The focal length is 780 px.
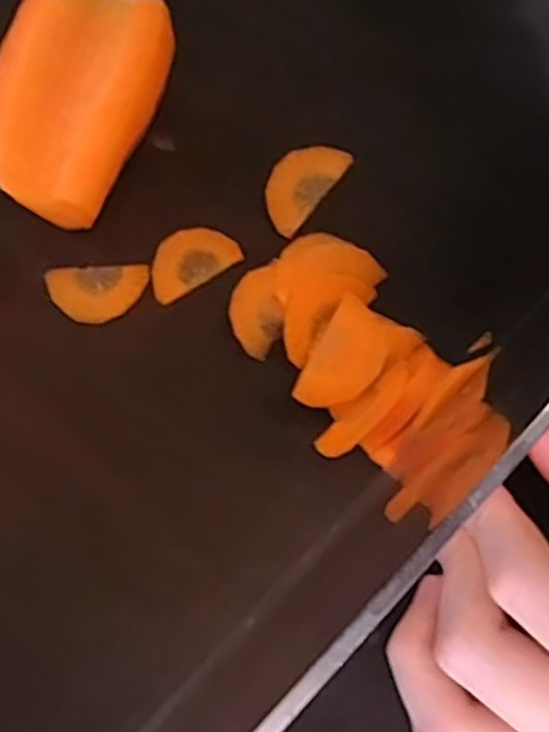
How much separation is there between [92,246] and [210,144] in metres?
0.045

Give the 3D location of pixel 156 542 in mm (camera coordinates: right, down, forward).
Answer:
(-29, 44, 197)

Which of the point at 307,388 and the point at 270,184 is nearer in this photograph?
the point at 307,388

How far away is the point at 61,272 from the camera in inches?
8.67

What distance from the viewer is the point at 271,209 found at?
0.711 ft

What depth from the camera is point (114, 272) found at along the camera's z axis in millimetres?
219

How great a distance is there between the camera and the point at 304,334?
0.202 meters

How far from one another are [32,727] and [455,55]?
0.689 ft

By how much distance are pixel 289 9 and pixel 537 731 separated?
0.656ft

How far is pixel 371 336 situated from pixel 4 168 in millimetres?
107

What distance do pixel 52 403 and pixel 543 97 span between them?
0.159 metres

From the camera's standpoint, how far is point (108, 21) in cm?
20.7

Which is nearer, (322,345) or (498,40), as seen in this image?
(322,345)

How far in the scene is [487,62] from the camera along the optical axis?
0.224 metres

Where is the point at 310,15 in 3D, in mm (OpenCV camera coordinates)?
(11, -100, 232)

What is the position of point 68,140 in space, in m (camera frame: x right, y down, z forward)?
(-0.051, -0.056, 0.206)

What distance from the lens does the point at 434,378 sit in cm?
18.5

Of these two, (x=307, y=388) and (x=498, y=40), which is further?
(x=498, y=40)

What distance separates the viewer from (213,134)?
0.753ft

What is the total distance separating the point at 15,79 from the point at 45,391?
84 mm

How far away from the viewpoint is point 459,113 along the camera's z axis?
0.222 m
